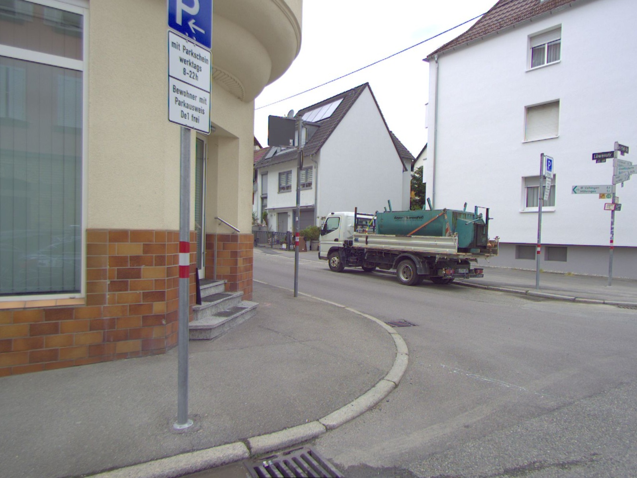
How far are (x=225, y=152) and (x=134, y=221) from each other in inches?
92.9

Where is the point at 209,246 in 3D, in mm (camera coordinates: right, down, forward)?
(-1709, 110, 6072)

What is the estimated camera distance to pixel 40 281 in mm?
3926

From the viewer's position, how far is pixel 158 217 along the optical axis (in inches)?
164

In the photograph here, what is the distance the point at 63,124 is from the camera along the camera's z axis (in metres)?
3.98

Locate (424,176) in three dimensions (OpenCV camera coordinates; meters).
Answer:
(5.28, -2.99, 19.83)

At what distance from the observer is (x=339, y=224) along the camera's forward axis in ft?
47.1

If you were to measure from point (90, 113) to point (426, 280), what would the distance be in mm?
10647

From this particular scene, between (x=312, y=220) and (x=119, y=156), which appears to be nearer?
(x=119, y=156)

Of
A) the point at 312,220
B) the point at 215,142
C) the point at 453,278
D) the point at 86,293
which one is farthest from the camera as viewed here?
the point at 312,220

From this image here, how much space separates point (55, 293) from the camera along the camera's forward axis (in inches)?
147

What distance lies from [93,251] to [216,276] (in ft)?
7.71

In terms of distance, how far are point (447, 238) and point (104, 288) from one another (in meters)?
8.89

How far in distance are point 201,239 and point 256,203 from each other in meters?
25.9

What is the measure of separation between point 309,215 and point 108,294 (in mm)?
22669

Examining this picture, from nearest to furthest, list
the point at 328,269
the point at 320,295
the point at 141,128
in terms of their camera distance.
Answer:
1. the point at 141,128
2. the point at 320,295
3. the point at 328,269

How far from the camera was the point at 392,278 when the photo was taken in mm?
12478

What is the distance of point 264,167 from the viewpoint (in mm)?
30635

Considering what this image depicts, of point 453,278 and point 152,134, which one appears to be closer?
point 152,134

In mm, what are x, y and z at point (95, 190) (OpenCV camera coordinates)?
(-2254, -473, 3866)

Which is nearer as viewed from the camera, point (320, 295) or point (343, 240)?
point (320, 295)

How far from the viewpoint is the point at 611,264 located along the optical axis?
14.5m

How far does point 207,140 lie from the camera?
606 centimetres
